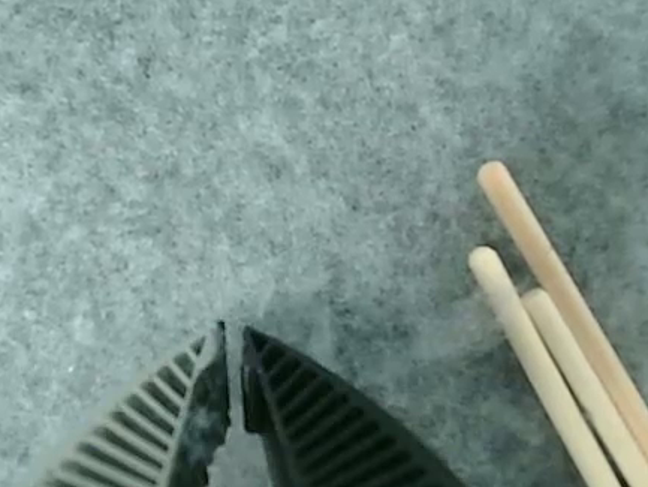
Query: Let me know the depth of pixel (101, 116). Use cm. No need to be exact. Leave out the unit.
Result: 13
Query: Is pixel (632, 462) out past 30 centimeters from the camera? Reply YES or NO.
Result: NO.
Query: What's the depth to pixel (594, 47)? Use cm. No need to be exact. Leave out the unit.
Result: 14
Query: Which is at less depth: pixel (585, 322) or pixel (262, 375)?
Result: pixel (262, 375)
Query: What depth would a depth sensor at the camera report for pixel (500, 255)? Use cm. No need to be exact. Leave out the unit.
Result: 14
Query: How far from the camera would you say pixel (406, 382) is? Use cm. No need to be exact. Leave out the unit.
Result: 14
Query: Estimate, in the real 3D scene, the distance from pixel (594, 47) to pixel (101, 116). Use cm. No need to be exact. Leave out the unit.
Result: 10
